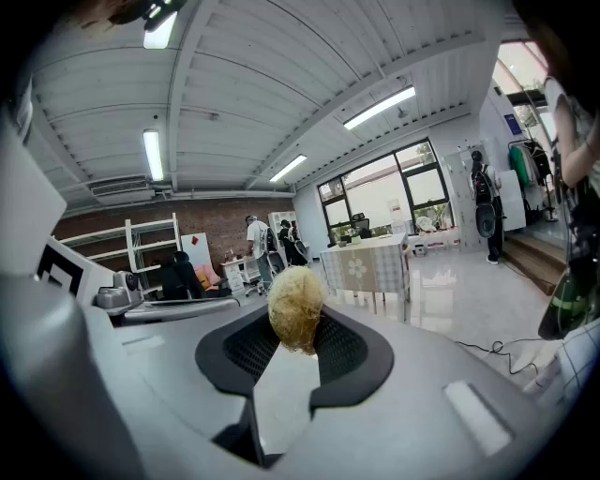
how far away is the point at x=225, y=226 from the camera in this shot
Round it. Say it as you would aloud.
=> Three hundred sixty-six centimetres
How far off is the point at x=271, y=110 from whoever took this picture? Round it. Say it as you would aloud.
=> One hundred sixty-eight centimetres
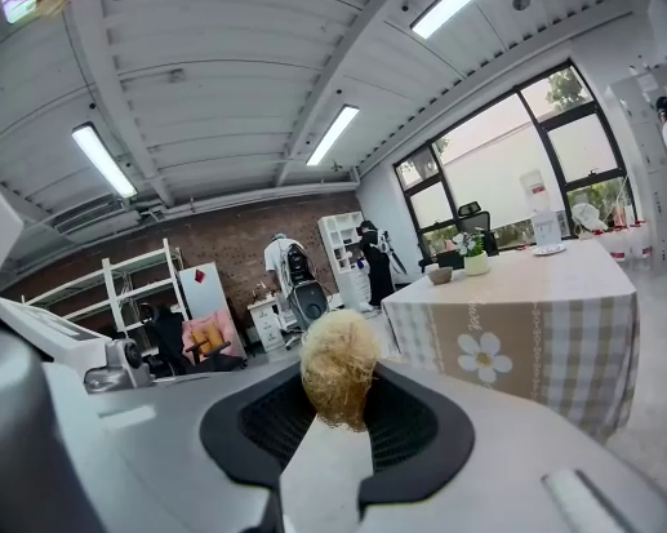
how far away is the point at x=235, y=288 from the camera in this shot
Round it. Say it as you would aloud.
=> Three hundred nineteen centimetres
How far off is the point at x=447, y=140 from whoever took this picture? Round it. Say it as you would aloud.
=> Two hundred sixty-seven centimetres
